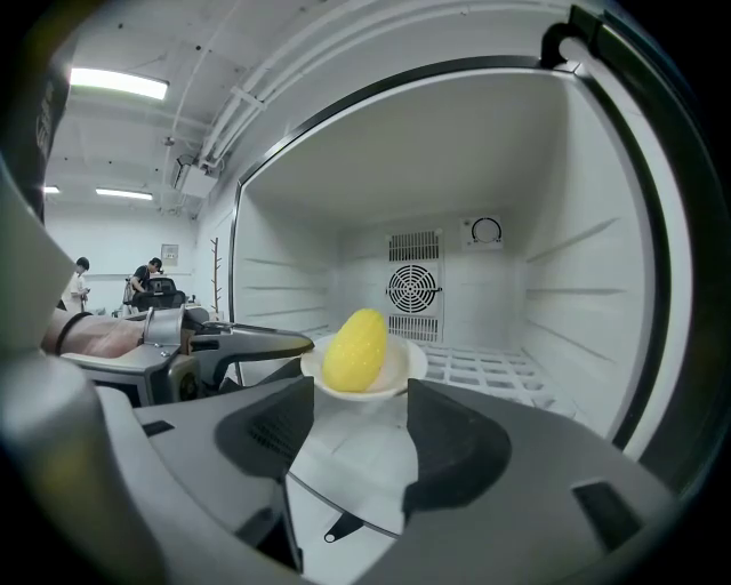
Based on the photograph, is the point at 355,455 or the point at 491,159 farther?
the point at 355,455

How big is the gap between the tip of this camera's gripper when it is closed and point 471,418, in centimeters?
7.5

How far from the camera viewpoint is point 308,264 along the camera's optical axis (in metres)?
0.32

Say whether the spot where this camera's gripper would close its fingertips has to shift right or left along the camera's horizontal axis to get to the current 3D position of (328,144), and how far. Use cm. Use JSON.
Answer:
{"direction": "left", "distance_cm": 2.5}

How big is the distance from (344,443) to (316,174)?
0.40 m

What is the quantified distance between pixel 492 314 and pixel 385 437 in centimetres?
26.6

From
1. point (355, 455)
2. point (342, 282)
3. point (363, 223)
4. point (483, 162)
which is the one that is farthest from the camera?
point (342, 282)

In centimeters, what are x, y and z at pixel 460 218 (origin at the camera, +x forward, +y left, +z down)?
(24.3, -16.2, -12.1)

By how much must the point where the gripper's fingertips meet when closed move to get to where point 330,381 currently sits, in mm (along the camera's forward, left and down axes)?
(1, 13, 5)

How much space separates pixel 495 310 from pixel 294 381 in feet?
0.92

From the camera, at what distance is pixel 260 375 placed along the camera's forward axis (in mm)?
233

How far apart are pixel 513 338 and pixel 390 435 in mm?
254

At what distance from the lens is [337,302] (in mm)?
375

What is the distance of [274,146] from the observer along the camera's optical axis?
0.15 metres

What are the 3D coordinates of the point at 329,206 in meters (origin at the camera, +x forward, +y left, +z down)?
(0.267, 0.051, -0.145)

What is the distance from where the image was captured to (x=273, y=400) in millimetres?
61

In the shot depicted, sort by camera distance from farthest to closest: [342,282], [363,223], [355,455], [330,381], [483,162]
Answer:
1. [342,282]
2. [363,223]
3. [355,455]
4. [483,162]
5. [330,381]

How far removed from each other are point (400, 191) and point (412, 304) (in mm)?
179

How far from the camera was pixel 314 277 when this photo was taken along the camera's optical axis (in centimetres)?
33.0

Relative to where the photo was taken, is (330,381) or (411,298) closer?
(330,381)

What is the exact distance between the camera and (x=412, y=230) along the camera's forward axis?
285 mm

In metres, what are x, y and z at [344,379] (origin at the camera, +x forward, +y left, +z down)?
(0.107, 0.010, 0.057)

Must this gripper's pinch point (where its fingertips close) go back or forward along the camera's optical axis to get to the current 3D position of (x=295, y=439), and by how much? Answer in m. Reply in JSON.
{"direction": "back", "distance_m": 0.038}

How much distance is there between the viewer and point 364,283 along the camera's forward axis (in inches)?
13.35

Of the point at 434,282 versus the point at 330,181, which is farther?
the point at 434,282

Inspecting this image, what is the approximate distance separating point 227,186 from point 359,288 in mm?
2895

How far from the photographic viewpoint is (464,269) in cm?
24.7
